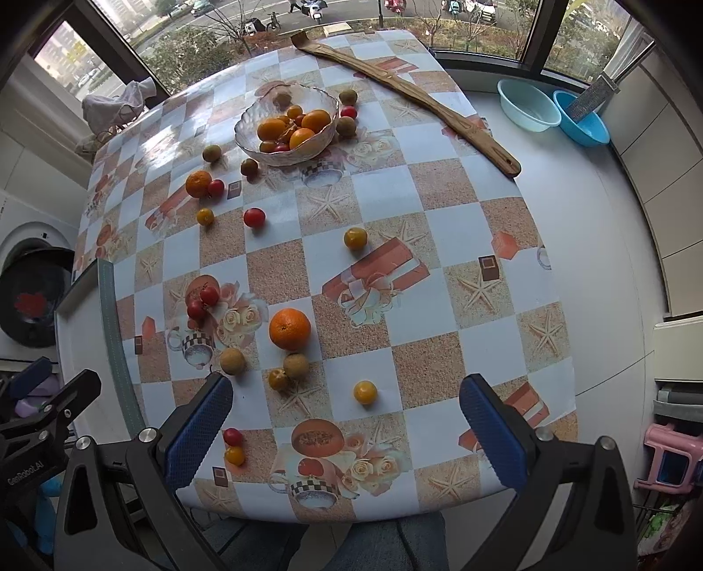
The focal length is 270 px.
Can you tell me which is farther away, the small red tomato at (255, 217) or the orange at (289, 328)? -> The small red tomato
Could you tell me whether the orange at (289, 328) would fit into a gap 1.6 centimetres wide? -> No
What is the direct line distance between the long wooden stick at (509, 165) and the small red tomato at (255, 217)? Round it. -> Roughly 30 centimetres
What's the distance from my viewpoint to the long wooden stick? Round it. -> Roughly 25 centimetres
